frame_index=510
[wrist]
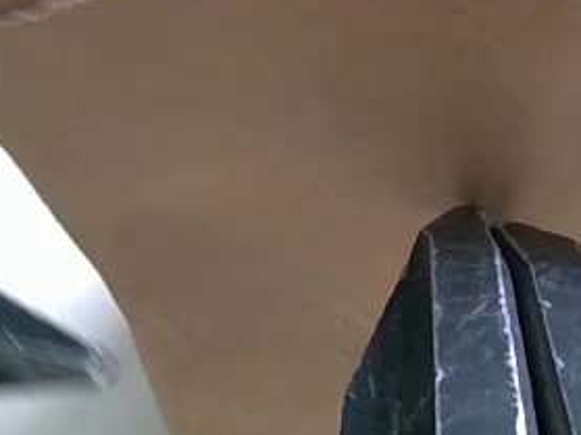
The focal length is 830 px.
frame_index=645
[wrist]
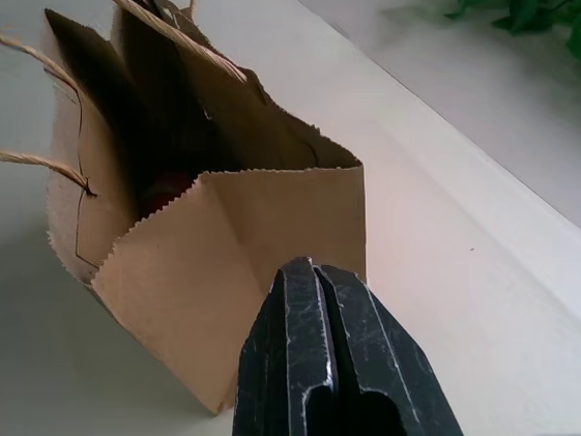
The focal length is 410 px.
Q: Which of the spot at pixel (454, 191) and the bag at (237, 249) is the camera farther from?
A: The spot at pixel (454, 191) lies farther out.
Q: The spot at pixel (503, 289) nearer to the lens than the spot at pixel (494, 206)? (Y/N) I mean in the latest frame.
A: Y.
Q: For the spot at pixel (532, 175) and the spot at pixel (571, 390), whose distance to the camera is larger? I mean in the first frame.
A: The spot at pixel (532, 175) is the farther one.
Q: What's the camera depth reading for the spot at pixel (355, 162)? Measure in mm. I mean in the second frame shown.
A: Somewhere near 137 millimetres.
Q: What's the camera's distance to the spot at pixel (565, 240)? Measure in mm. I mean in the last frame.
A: Somewhere near 264 millimetres.
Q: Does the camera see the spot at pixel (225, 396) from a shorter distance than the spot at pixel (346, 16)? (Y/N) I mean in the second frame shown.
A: Y.
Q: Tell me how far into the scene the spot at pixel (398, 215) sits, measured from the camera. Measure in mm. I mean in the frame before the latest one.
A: 102 millimetres.
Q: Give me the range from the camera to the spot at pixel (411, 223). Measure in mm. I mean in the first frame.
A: Estimated at 102 millimetres.
